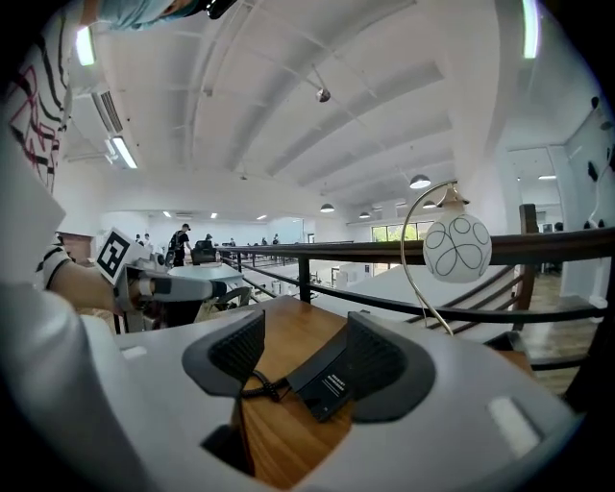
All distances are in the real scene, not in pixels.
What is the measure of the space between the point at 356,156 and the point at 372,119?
134.3 centimetres

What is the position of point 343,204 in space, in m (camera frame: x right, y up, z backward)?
(1.720, 1.712, -6.359)

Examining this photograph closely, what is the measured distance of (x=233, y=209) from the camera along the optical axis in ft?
14.506

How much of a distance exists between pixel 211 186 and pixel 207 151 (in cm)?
122.9

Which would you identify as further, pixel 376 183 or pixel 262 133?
pixel 376 183

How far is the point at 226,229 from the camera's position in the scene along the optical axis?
4.942m

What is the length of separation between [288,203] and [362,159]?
2915mm

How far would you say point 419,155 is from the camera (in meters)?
3.254

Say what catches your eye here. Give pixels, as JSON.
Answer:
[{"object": "telephone", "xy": [328, 379]}]

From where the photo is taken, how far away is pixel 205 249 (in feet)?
8.310

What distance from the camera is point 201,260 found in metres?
2.401

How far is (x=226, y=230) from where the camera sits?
4.942 m

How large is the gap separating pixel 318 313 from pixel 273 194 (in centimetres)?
500.1

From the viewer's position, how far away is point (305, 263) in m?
0.864

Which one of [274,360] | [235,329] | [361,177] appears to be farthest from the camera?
[361,177]

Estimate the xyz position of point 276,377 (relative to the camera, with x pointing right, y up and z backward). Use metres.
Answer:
(-0.068, -0.315, -0.264)

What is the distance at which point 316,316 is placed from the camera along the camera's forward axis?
0.568m
